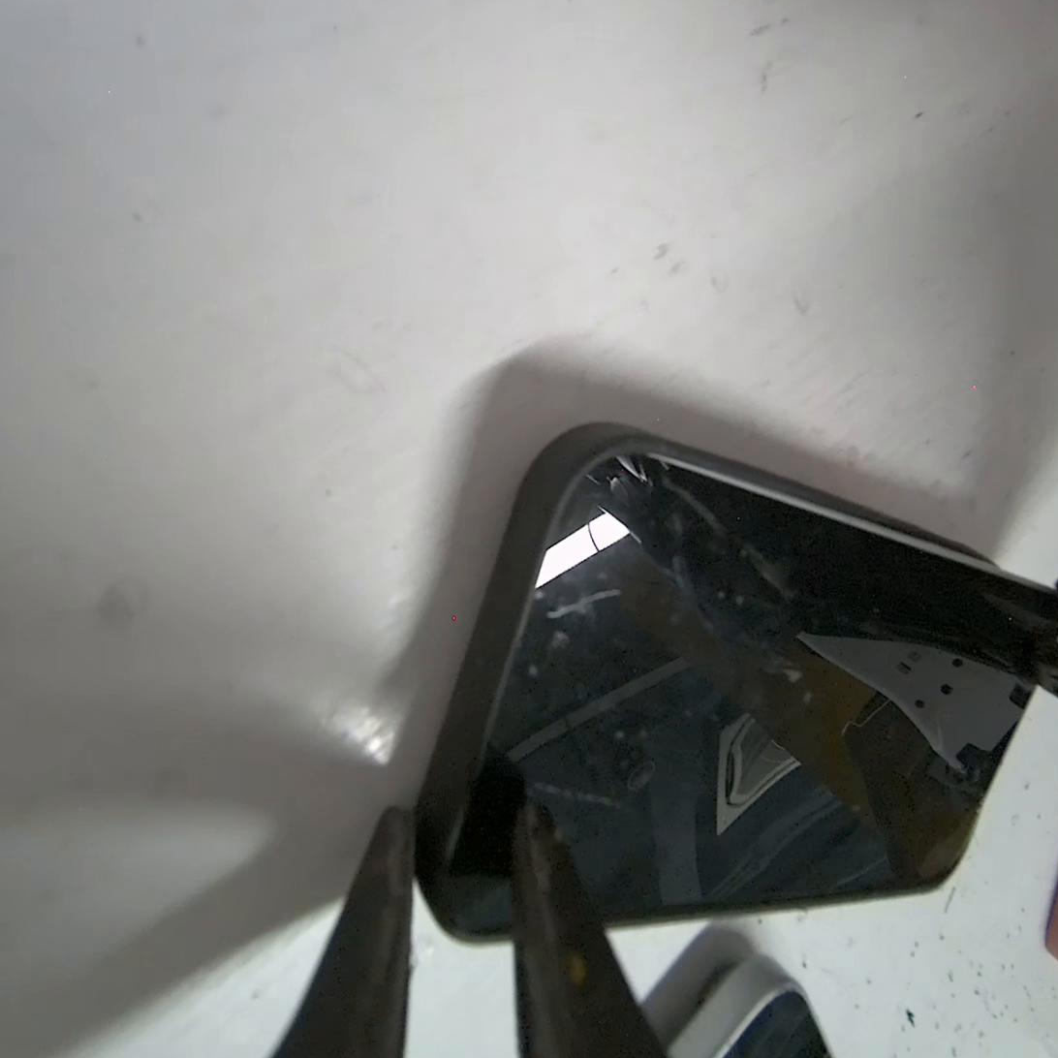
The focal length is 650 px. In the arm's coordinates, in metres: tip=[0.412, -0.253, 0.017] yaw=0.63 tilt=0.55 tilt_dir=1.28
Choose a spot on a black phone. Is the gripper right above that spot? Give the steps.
Black phone: pixel (694, 753)
Where the gripper would land: (455, 841)
Gap right in the image ≈ 0.042 m
Gap up in the image ≈ 0.004 m
Image right, in the arm's axes = (cos(yaw), sin(yaw)) = (cos(0.63), sin(0.63)) = (0.808, 0.589)
Image up, in the arm's axes = (-sin(yaw), cos(yaw)) = (-0.589, 0.808)
Move = gap right × image right + gap up × image up = 0.042 × (0.808, 0.589) + 0.004 × (-0.589, 0.808) = (0.032, 0.028) m
New position = tip + move = (0.412, -0.253) + (0.032, 0.028) = (0.444, -0.225) m
Length of the move = √(0.032² + 0.028²) = 0.043 m
Lined up (within 0.02 m)? 0.043 ≥ 0.02, so no
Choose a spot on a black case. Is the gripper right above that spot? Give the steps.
Black case: pixel (485, 622)
Where the gripper would land: (455, 841)
Gap right in the image ≈ 0.005 m
Gap up in the image ≈ 0.029 m
Image right, in the arm's axes = (cos(yaw), sin(yaw)) = (cos(0.63), sin(0.63)) = (0.808, 0.589)
Image up, in the arm's axes = (-sin(yaw), cos(yaw)) = (-0.589, 0.808)
Move = gap right × image right + gap up × image up = 0.005 × (0.808, 0.589) + 0.029 × (-0.589, 0.808) = (-0.013, 0.026) m
New position = tip + move = (0.412, -0.253) + (-0.013, 0.026) = (0.399, -0.227) m
Length of the move = √((-0.013)² + 0.026²) = 0.029 m
Lined up (within 0.02 m)? 0.029 ≥ 0.02, so no
